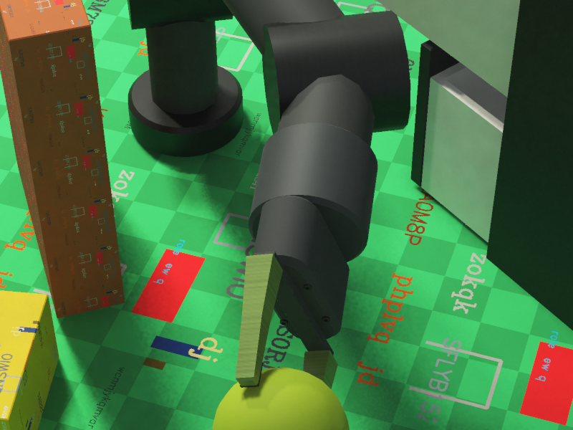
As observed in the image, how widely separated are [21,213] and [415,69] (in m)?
0.403

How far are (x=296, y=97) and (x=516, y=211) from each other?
0.964 ft

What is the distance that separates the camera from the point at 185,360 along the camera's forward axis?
3.777 ft

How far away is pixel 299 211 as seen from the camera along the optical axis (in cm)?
86.0

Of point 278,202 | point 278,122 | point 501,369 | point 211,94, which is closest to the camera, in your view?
point 278,202

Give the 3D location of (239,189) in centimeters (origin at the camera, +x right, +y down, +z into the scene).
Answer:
(-4.1, -2.2, 128.9)

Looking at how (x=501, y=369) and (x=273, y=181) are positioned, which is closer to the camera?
(x=273, y=181)

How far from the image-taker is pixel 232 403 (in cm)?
79.6

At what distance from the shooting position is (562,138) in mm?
1072

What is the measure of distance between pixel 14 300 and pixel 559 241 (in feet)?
1.370

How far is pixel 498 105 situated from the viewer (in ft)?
4.166

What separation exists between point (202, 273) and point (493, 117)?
0.271 m

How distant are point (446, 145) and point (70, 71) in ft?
1.152

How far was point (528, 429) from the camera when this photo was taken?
1.102 m

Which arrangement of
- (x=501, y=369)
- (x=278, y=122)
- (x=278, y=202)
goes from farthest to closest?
(x=501, y=369)
(x=278, y=122)
(x=278, y=202)

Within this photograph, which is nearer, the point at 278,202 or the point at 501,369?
the point at 278,202

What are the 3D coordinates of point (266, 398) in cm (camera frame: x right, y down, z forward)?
(-1.1, 9.8, 78.7)

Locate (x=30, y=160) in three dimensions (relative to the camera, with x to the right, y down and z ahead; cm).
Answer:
(-18.5, -3.9, 106.1)

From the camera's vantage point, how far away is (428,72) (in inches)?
46.88

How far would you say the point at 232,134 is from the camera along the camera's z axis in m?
1.325

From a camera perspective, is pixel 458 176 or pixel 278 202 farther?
pixel 458 176

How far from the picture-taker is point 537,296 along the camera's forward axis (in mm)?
1191

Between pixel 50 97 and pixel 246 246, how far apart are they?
27.2 centimetres
